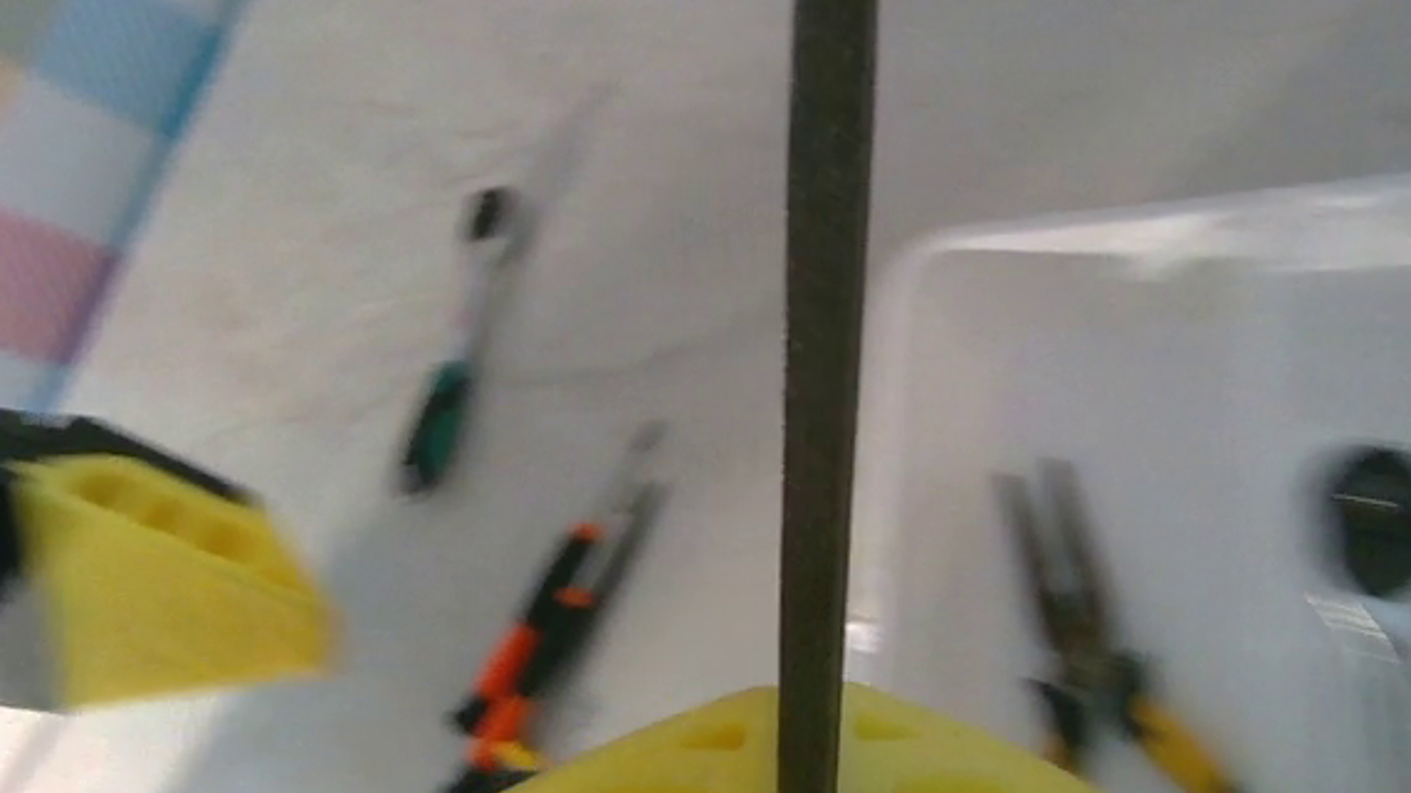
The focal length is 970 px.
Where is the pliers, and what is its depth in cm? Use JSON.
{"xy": [1100, 685], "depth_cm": 28.0}
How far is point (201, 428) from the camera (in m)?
0.54
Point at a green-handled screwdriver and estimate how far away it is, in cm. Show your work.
Position in the image: (497, 230)
Opposite edges: (409, 492), (510, 189)
Span in pixels = √((510 − 409)² + (492 − 189)²) = 319 px
Real span ≈ 15.0 cm
Distance = focal length × real span ÷ span in pixels = 970 × 15.0 ÷ 319 = 45.6 cm
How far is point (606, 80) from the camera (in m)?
0.47
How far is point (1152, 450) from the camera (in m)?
0.30
